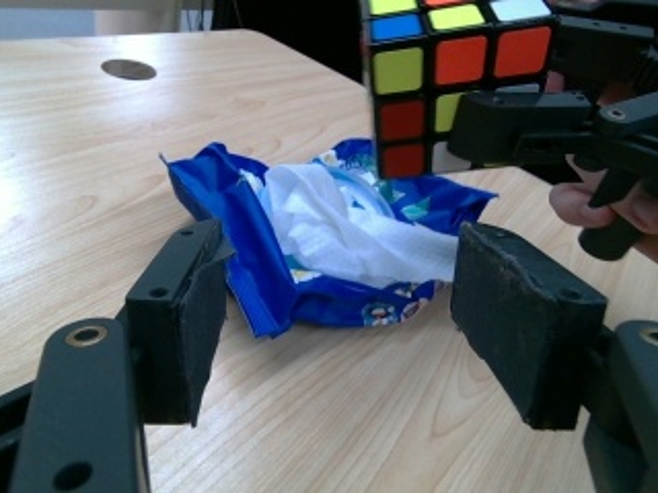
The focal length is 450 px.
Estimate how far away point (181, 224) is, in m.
0.265
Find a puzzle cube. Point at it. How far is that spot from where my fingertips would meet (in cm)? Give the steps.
Where the fingertips would meet: at (333, 276), depth ≈ 11.4 cm
Puzzle cube: at (449, 48), depth ≈ 14.5 cm
Ahead = object depth - fingertip depth = 14.5 - 11.4 = 3.1 cm
Right of the fingertips ≈ 4.0 cm
Down from the fingertips ≈ -7.2 cm
Total distance = √(ahead² + right² + down²) = √(3.1² + 4.0² + (-7.2)²) = 8.8 cm
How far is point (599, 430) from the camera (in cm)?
7.0
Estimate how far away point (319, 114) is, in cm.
44.5
